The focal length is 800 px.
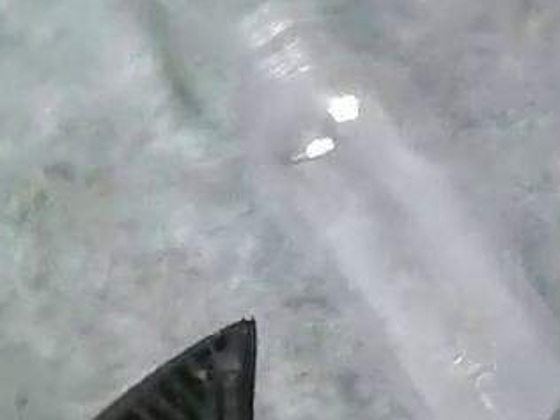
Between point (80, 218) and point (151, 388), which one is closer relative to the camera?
point (151, 388)

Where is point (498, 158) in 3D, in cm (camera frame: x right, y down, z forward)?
(5.8, -1.4, 20.7)

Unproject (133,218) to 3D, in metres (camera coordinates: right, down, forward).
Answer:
(-0.036, 0.002, 0.202)

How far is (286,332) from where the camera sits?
0.213 meters

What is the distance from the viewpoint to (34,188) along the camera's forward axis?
19.8 cm

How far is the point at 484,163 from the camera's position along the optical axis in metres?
0.207

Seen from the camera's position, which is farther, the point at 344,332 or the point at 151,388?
the point at 344,332

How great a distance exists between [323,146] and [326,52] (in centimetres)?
2.3

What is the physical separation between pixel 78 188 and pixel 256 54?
5.4cm

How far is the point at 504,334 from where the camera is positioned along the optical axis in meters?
0.218

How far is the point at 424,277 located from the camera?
0.212 m

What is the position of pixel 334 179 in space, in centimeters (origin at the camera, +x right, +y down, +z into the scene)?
(1.4, -0.8, 20.4)

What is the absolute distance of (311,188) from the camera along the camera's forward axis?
0.204 m

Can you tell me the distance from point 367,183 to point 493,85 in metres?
0.041

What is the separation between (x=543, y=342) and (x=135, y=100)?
128 mm

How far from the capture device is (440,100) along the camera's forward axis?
0.663ft

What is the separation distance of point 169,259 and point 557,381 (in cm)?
11.5

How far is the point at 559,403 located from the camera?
0.225 metres

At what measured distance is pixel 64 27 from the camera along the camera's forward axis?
0.190 m

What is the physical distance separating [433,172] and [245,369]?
10.2 centimetres
